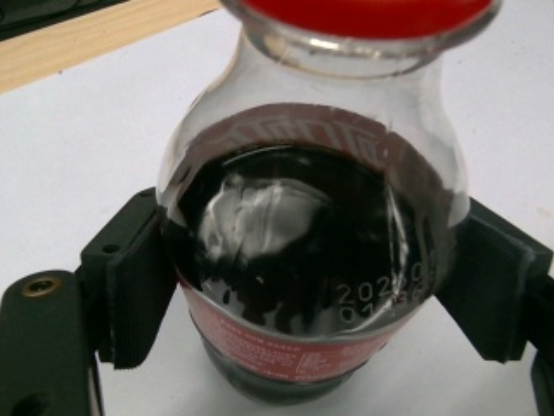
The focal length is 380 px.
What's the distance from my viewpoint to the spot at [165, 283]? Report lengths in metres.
0.090 metres

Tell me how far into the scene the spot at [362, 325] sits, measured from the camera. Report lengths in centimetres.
7.1 centimetres

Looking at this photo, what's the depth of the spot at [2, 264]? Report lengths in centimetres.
17.4 centimetres

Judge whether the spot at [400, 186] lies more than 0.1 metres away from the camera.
no

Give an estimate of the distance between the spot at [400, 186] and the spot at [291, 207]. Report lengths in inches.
0.8 inches

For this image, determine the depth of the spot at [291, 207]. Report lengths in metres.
0.066 metres

